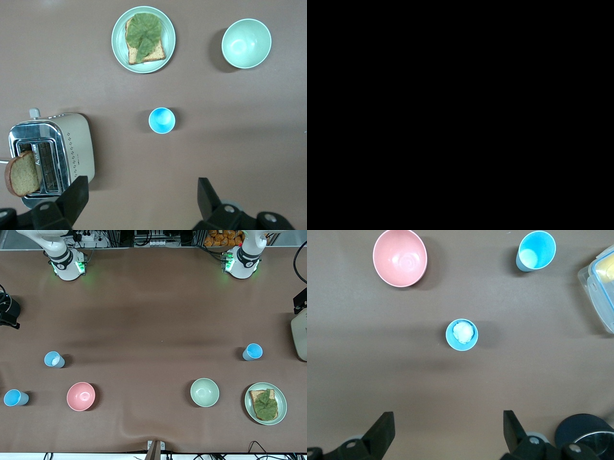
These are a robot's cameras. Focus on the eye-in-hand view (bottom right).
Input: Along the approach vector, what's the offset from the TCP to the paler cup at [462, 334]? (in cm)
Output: ~33 centimetres.
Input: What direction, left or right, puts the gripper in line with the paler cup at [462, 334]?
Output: Right.
